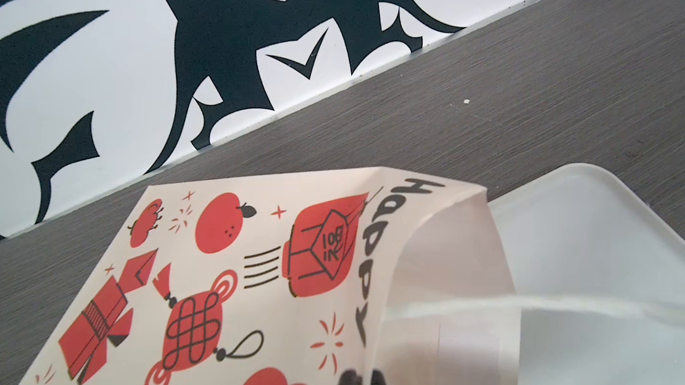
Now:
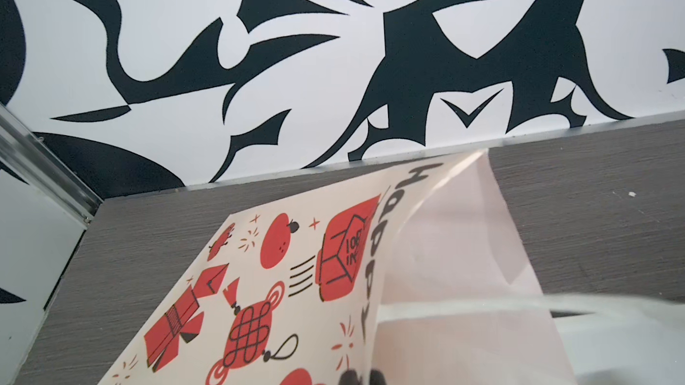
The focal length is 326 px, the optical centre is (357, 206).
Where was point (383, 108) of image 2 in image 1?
[207, 81]
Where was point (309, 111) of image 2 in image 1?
[120, 107]
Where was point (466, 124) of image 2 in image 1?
[307, 75]
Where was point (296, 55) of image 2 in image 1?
[62, 45]
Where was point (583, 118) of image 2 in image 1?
[419, 39]
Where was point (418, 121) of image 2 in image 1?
[254, 85]
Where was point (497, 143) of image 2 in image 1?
[346, 86]
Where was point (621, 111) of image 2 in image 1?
[451, 23]
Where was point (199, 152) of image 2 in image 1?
[2, 192]
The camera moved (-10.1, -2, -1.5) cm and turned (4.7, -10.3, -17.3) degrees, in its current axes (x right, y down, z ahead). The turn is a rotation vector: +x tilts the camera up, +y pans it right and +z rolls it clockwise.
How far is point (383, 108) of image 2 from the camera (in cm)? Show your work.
Match in image 1: (207, 81)
Lens distortion: small, but non-square pixels can throw off triangulation
Estimated depth ≈ 44.7 cm
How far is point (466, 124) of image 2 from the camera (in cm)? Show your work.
Match in image 1: (307, 75)
Lens distortion: small, but non-square pixels can throw off triangulation
Estimated depth ≈ 47.6 cm
